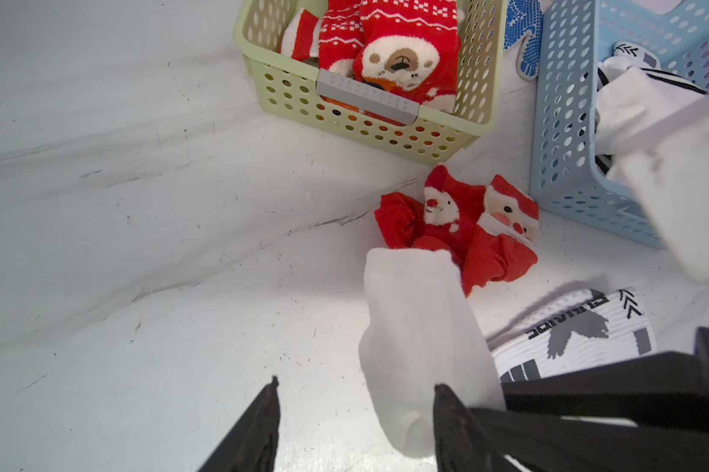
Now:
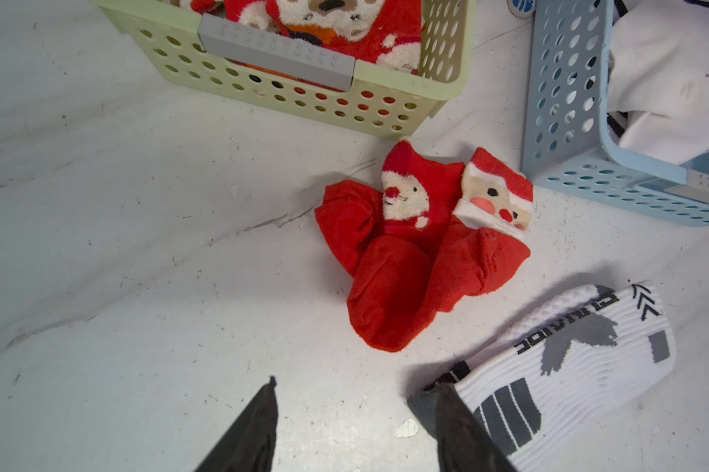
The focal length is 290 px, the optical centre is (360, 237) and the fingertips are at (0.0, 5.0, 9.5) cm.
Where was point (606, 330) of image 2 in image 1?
[599, 325]
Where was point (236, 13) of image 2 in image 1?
[327, 66]
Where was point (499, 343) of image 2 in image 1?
[513, 331]
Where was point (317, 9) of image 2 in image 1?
[389, 69]
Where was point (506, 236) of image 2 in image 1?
[519, 243]
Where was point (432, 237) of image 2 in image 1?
[462, 239]
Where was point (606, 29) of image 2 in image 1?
[592, 94]
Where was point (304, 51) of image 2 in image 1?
[386, 97]
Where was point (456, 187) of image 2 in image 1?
[479, 203]
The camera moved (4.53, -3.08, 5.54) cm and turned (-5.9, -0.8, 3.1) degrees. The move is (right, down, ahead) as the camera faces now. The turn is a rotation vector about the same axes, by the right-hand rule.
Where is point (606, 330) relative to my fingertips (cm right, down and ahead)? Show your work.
Same point in image 1: (599, 325)
Lens distortion: small
With the camera's turn undone = (599, 325) rotated by (5.9, 0.8, -3.1) degrees = (604, 281)
Disparity in y = 281 - 330 = -49 px
Pixels from centre = 281 - 237 = 44 px
Depth = (focal length * move down - pixels from centre * move ahead) / disparity = (290 * (-3.08) - 44 * 5.54) / (-49) = (-893.2 - 243.76) / (-49) = -1136.96 / (-49) = 23.2 cm
Right of the camera ≈ 19.7 cm
Down from the camera ≈ 7.1 cm
From the fingertips = (right, down, depth) - fingertips = (19.7, 7.1, 23.2) - (0.0, 5.0, 9.5) = (19.7, 2.1, 13.7) cm
Is that point where the fingertips would close? no
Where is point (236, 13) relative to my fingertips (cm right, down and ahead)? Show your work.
Same point in image 1: (327, 66)
Lens distortion: small
With the camera's turn undone = (327, 66) rotated by (5.9, 0.8, -3.1) degrees = (318, 26)
Disparity in x = 318 - 236 = 82 px
Pixels from centre = 318 - 360 = -42 px
Depth = (focal length * move right - pixels from centre * move ahead) / disparity = (290 * 4.53 - (-42) * 5.54) / 82 = (1313.7 - (-232.68)) / 82 = 1546.38 / 82 = 18.9 cm
Right of the camera ≈ -8.0 cm
Down from the camera ≈ -13.7 cm
From the fingertips = (right, down, depth) - fingertips = (-8.0, -13.7, 18.9) - (0.0, 5.0, 9.5) = (-8.0, -18.7, 9.4) cm
Is that point where the fingertips would close? no
